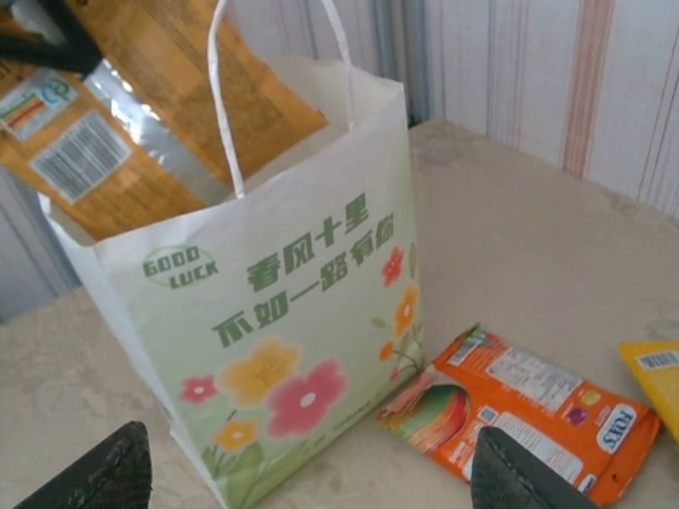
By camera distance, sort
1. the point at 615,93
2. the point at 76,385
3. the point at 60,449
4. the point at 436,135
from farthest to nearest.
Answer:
the point at 436,135 > the point at 615,93 > the point at 76,385 > the point at 60,449

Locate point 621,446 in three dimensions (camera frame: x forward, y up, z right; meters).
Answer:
(0.402, -0.135, 0.197)

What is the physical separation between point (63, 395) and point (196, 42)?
0.406 meters

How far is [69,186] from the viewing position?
11.25 inches

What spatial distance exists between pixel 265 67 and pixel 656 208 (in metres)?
0.498

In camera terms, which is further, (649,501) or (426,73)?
(426,73)

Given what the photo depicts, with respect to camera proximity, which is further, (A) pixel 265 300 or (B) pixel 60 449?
(B) pixel 60 449

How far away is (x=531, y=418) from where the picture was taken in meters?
0.416

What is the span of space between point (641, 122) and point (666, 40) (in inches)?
3.32

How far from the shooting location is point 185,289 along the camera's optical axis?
0.279 metres

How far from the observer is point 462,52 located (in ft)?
2.511

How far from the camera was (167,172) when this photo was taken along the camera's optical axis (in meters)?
0.299

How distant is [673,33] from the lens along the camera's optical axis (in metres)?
0.529

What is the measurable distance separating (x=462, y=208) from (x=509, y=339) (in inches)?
8.30

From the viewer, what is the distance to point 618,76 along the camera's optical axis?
59.3cm

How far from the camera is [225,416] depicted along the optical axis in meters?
0.345

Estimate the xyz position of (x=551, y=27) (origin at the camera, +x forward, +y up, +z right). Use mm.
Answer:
(634, 249, 232)

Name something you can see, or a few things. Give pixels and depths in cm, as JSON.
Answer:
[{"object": "orange packet", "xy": [162, 32], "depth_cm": 27.8}]
